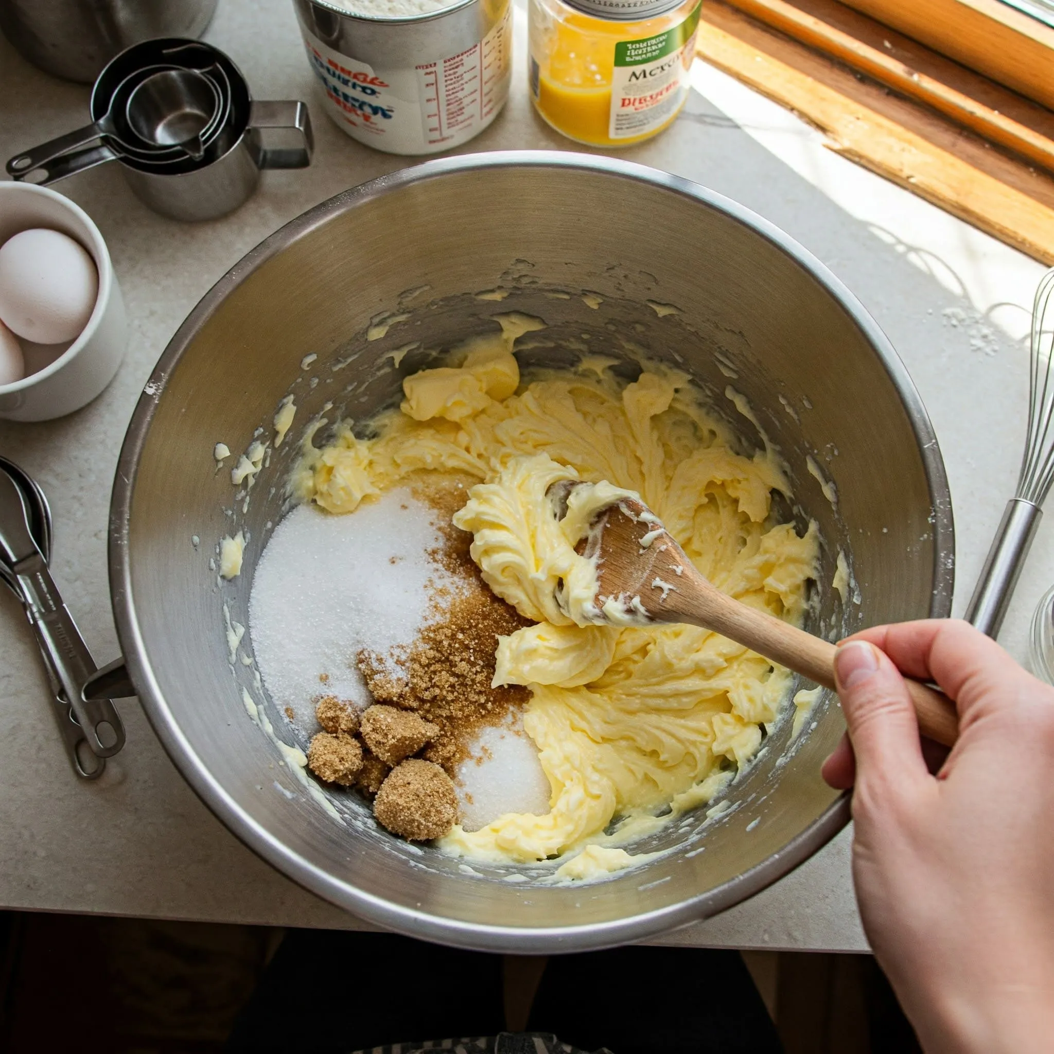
Give the depth of the wooden spoon at (715, 610) relative to the camera. A rough figure will do. Tell me briefly. Depth: 0.51m.
distance camera the granulated sugar pile at (398, 642)
A rough figure will do. Tell me briefly. 0.56m.
Could you work out the distance between the granulated sugar pile at (398, 642) and the large metal measuring cup at (178, 160)? A rough figure will do. Tell me briefly. Around 0.21m, point to point.
